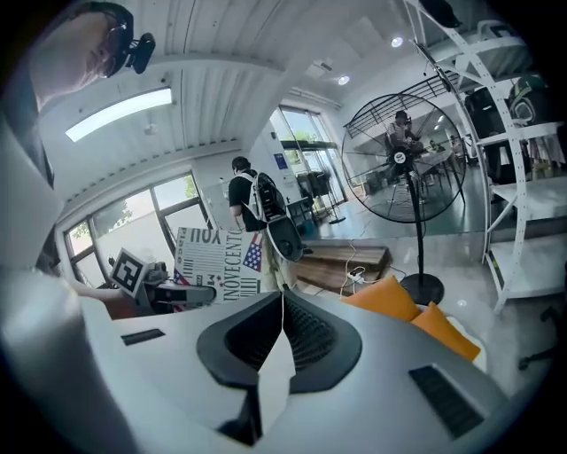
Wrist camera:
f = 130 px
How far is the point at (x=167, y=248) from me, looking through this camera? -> 2.27 m.
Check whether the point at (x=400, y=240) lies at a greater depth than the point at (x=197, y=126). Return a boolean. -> False
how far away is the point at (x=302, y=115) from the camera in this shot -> 4.75 m.
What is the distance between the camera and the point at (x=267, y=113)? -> 1.97 m.
